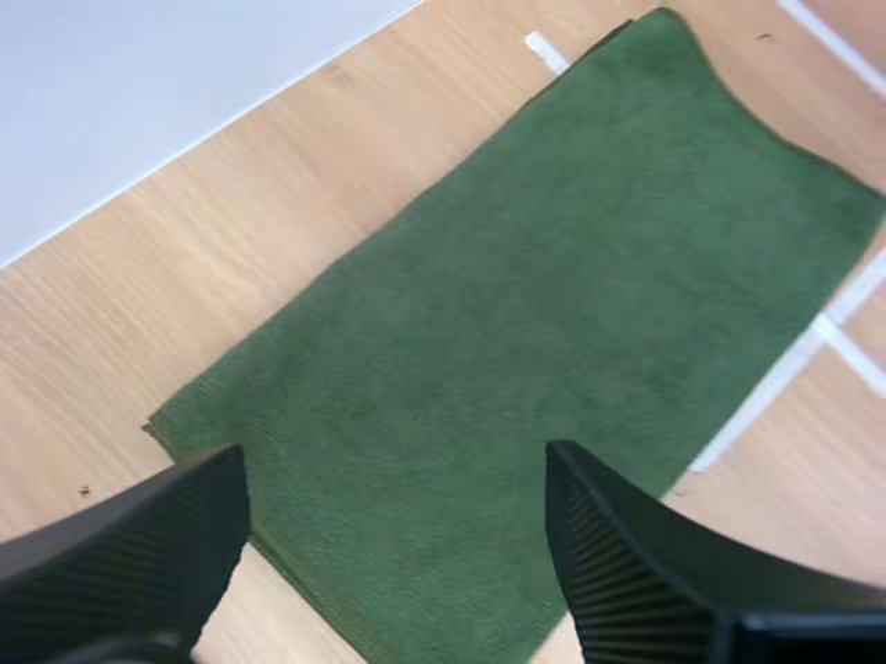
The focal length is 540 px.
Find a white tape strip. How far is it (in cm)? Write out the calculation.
Location: (533, 40)
Edge pixels: (528, 34), (564, 69)
Size in pixels = sqrt((564 - 528)^2 + (69 - 34)^2) = 50 px
True size: about 3.0 cm
Distance = focal length * true size / size in pixels = 540 * 3.0 / 50 = 32.4 cm
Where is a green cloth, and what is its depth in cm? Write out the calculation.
Location: (598, 284)
Edge pixels: (292, 584), (756, 120)
Size in pixels = sqrt((756 - 292)^2 + (584 - 120)^2) = 656 px
True size: about 34.0 cm
Distance = focal length * true size / size in pixels = 540 * 34.0 / 656 = 28.0 cm
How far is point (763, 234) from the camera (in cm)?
28.6
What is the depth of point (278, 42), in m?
0.300
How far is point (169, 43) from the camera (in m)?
0.283
